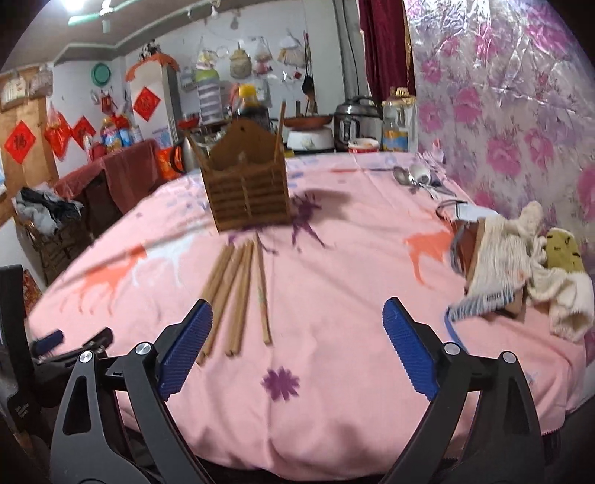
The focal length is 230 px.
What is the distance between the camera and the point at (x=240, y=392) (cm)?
16.2
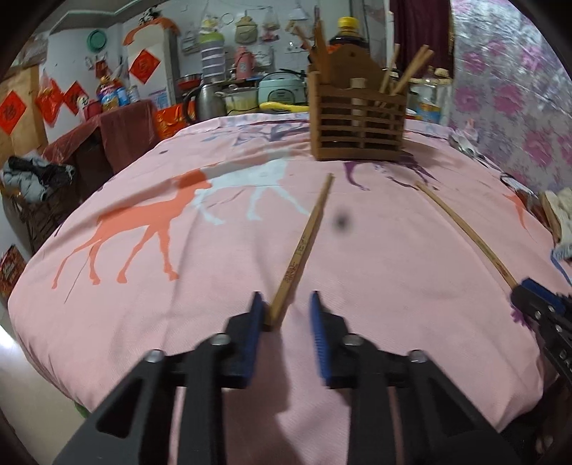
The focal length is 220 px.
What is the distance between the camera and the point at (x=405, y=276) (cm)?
13.9
